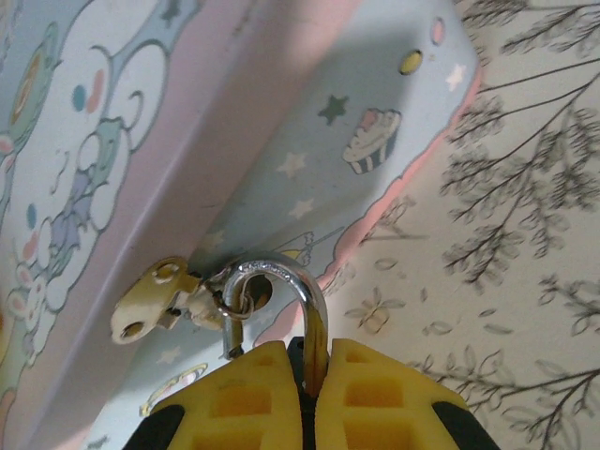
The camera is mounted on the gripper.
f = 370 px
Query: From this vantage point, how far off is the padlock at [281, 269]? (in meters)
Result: 0.082
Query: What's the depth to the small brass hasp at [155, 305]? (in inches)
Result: 2.9
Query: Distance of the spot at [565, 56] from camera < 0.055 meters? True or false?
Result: false
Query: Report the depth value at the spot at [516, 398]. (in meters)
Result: 0.086
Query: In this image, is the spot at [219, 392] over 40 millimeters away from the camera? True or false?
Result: true
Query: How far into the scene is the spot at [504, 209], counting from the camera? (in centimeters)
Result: 9.3
